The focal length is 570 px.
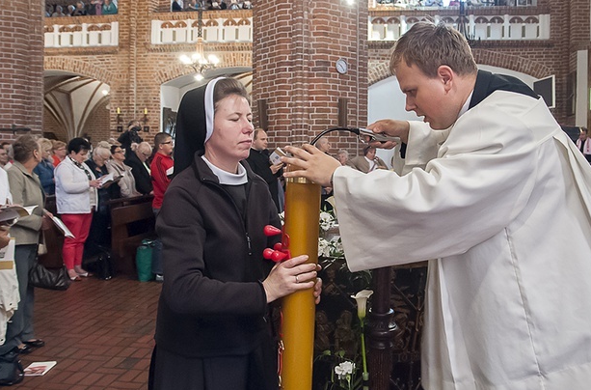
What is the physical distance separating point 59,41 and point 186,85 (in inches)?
144

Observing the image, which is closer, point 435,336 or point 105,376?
point 435,336

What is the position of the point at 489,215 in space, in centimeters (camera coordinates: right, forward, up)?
(50, 144, -5)

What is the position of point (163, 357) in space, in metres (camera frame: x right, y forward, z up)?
(-0.41, 1.80, -0.51)

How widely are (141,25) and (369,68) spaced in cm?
622

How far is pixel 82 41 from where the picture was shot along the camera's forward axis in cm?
1576

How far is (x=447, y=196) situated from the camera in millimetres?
1409

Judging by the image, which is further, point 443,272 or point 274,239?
point 274,239

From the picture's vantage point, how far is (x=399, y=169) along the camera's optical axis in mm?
2269

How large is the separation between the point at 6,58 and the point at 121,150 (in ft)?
7.49

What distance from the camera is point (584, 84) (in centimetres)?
1329

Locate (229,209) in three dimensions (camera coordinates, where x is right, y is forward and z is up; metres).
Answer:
(-0.20, 1.76, -0.05)

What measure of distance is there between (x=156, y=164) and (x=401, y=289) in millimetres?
4562

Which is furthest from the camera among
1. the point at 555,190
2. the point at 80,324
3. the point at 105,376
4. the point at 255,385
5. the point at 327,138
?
the point at 327,138

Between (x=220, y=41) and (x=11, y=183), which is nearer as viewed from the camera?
(x=11, y=183)

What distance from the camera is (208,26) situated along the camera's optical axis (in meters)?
15.1

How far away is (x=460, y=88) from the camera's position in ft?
5.33

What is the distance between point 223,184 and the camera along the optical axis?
5.94ft

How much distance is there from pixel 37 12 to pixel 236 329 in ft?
28.7

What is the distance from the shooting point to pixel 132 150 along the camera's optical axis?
8759 mm

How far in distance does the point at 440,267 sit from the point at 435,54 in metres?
0.60

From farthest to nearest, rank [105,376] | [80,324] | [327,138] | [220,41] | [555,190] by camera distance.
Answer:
[220,41] > [327,138] > [80,324] > [105,376] > [555,190]

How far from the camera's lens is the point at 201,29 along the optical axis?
47.0ft
